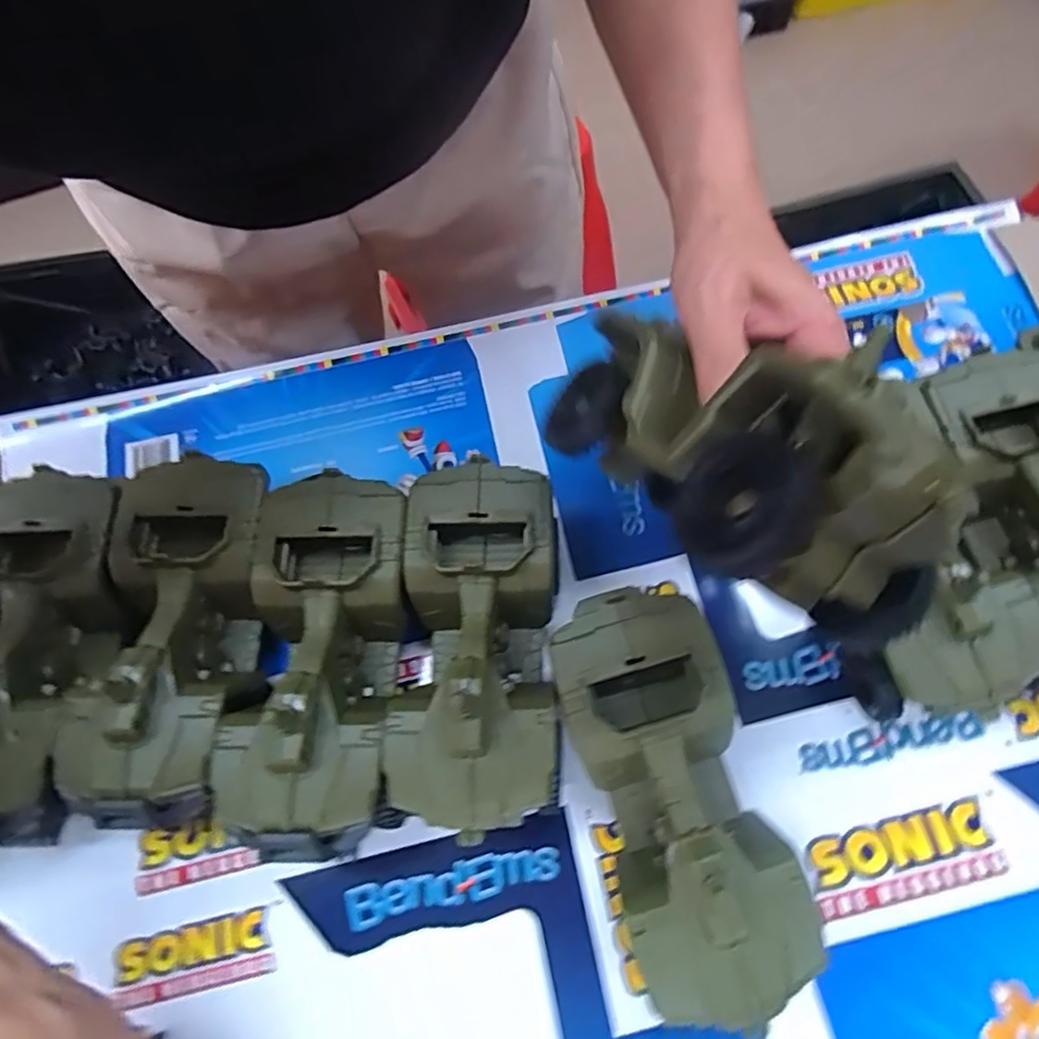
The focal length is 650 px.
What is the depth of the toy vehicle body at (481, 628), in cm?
34.5
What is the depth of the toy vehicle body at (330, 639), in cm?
34.3
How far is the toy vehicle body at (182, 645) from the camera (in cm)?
35.2
